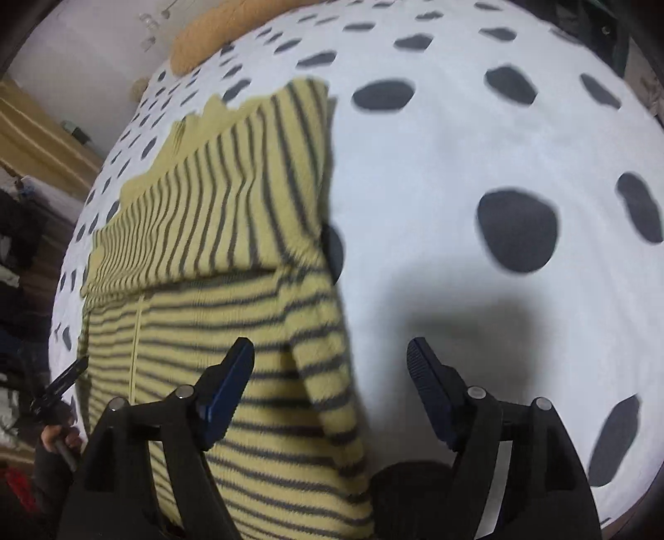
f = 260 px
Operator: Checking: how far is the bedcover seen at <435, 174> from my camera right now? Answer in centimetres. Return JSON.
Robot: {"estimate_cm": 15.0}
Operator: The bedcover seen at <435, 174> from the surface at <545, 259>, distance? Answer in centimetres. Return JSON.
Robot: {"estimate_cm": 8.9}
Operator: At what distance from the camera does the surface at <315, 266> appear? Answer in centimetres. Return JSON.
Robot: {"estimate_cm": 14.3}
